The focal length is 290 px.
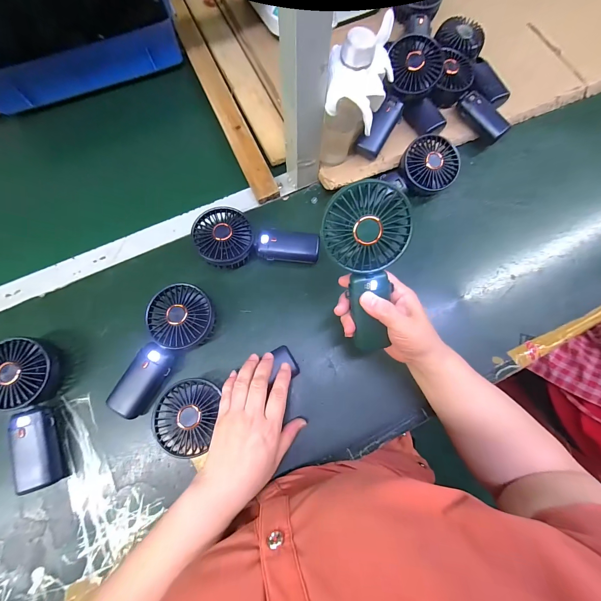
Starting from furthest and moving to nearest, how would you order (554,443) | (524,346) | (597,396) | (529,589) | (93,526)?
(597,396) → (524,346) → (93,526) → (554,443) → (529,589)

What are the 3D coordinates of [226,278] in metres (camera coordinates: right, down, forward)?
(-0.112, -0.033, 0.436)

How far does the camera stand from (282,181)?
0.489 metres

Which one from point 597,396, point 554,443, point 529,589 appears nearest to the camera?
point 529,589

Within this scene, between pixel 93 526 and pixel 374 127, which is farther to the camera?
pixel 374 127

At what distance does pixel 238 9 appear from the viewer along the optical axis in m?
0.593

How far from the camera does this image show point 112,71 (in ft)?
1.757

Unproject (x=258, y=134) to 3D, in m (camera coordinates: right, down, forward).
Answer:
(-0.074, -0.298, 0.512)

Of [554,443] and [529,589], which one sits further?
[554,443]

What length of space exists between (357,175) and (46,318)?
52.2cm

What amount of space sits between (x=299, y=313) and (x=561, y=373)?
1.720ft

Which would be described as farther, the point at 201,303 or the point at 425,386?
the point at 201,303

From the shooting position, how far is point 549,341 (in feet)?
1.352

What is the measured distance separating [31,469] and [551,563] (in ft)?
1.623

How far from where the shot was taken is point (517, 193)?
496 mm

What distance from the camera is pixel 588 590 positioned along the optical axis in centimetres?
14.3

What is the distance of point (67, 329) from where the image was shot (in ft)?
1.383

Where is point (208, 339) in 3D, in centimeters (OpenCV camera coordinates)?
(-12.9, 5.5, 40.0)

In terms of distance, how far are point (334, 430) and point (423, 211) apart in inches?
14.67

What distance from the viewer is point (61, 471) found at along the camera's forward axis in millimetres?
356

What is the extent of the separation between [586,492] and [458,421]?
0.109 meters

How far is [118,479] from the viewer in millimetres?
361

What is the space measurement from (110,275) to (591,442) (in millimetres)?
876
